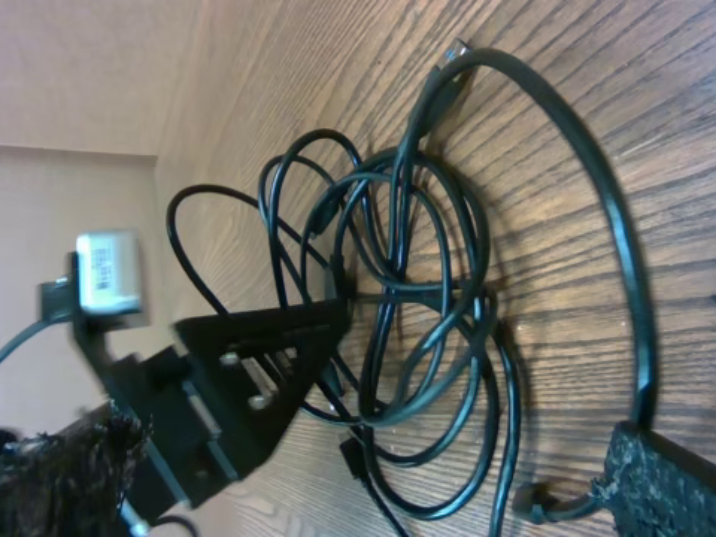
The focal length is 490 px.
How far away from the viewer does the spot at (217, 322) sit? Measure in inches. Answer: The distance between the lens and the spot at (217, 322) is 7.9 inches.
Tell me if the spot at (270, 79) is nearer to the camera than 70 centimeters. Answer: yes
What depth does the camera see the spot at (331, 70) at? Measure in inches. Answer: The spot at (331, 70) sits 11.3 inches from the camera.
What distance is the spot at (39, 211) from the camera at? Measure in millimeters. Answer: The range from the camera to the spot at (39, 211) is 855 millimeters.
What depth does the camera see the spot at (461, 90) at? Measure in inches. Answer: Looking through the camera, the spot at (461, 90) is about 7.6 inches away.
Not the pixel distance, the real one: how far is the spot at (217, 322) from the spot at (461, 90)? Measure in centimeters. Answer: The spot at (217, 322) and the spot at (461, 90) sit about 13.7 centimeters from each other.
